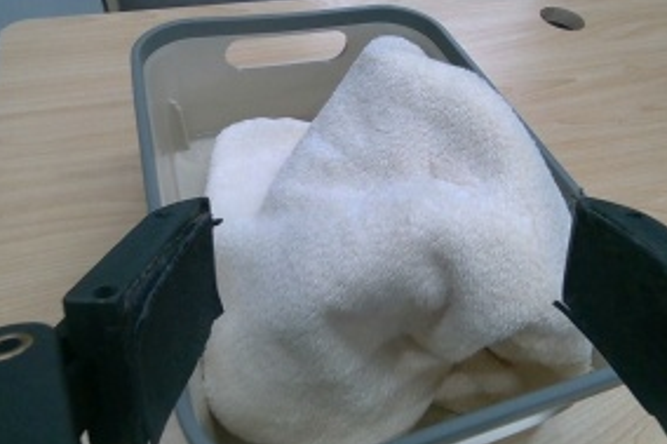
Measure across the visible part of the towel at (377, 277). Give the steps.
Physical size ≈ 14.5 cm
Endpoints: (318, 115), (425, 409)
Size in pixels = √((425 - 318)² + (409 - 115)²) = 313 px
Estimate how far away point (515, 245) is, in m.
0.173
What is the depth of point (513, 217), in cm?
17.8
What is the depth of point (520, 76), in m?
0.469
